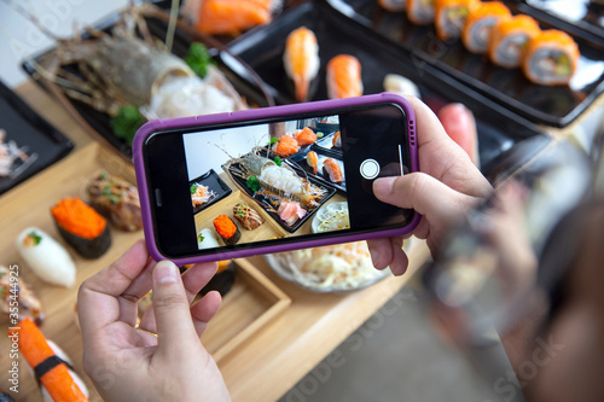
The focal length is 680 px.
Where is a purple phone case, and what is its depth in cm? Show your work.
Pixel: (265, 115)
Edges: (139, 187), (417, 149)
Apparent size = √((417 - 139)² + (187 - 149)²) = 281 px
Physical size ≈ 15.9 cm
Distance from the camera = focal length × physical size / apparent size = 680 × 15.9 / 281 = 38.5 cm
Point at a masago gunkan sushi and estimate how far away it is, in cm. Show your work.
Pixel: (82, 227)
Edges: (58, 202), (104, 252)
Apparent size = √((104 - 58)² + (252 - 202)²) = 68 px
Physical size ≈ 5.0 cm
Distance from the camera = focal length × physical size / apparent size = 680 × 5.0 / 68 = 50.0 cm
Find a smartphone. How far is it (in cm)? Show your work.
Pixel: (273, 178)
Edges: (140, 199), (416, 153)
Apparent size = √((416 - 140)² + (199 - 153)²) = 280 px
Physical size ≈ 16.4 cm
Distance from the camera = focal length × physical size / apparent size = 680 × 16.4 / 280 = 39.8 cm
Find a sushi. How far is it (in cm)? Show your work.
Pixel: (301, 59)
Edges: (301, 27), (302, 100)
Apparent size = √((302 - 301)² + (100 - 27)²) = 73 px
Physical size ≈ 7.1 cm
Distance from the camera = focal length × physical size / apparent size = 680 × 7.1 / 73 = 66.1 cm
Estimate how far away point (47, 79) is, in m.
0.618
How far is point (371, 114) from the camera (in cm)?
39.5
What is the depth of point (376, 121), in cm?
39.5
